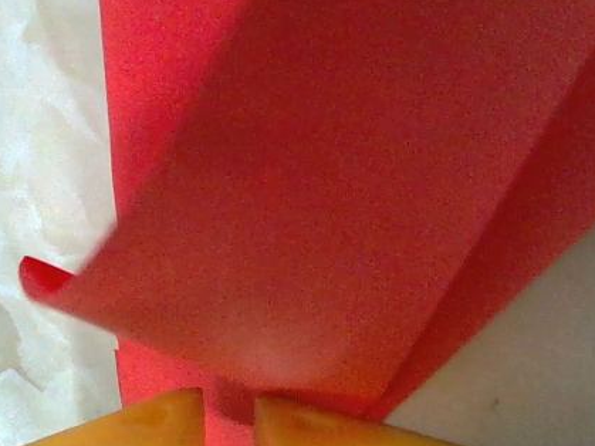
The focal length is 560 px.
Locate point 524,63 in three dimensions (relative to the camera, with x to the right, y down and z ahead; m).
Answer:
(0.021, -0.015, 0.052)

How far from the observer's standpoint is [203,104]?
7.4 cm

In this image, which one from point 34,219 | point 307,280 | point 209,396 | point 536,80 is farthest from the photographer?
point 34,219

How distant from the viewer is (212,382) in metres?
0.095

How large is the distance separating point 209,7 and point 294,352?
4.8 cm

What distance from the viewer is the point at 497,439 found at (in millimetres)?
69

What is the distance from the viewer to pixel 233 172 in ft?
0.245

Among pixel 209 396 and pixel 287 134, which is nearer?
pixel 287 134

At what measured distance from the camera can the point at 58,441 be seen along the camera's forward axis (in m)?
0.070

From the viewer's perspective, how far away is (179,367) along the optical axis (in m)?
0.099

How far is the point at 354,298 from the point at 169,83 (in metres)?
0.039

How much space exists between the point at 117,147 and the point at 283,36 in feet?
0.131

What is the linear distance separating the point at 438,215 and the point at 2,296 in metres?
0.126

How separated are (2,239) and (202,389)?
7.0cm

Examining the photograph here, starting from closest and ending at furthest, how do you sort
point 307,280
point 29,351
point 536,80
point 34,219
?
point 536,80
point 307,280
point 34,219
point 29,351

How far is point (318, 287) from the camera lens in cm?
7.3

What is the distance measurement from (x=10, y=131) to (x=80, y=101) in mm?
29

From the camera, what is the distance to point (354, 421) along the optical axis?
0.079 m

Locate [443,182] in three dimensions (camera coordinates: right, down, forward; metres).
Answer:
(0.015, -0.004, 0.060)

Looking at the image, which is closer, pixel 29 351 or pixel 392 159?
pixel 392 159

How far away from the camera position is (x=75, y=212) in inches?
4.20

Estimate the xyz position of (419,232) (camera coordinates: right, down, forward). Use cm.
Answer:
(1.3, 0.1, 6.4)

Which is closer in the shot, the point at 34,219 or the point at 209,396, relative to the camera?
the point at 209,396
